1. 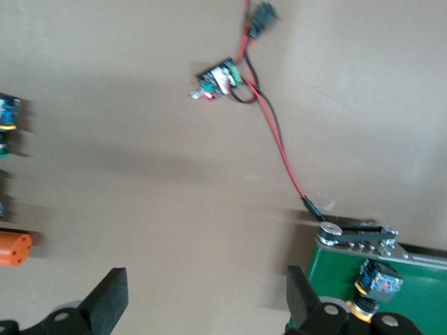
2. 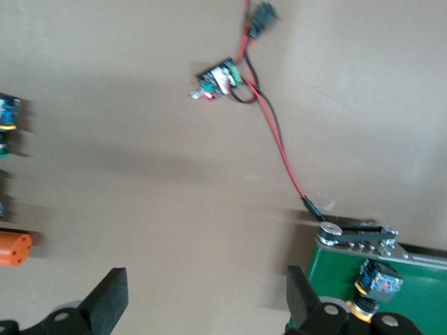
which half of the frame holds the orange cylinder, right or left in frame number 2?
left
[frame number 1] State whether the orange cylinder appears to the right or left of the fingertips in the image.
left
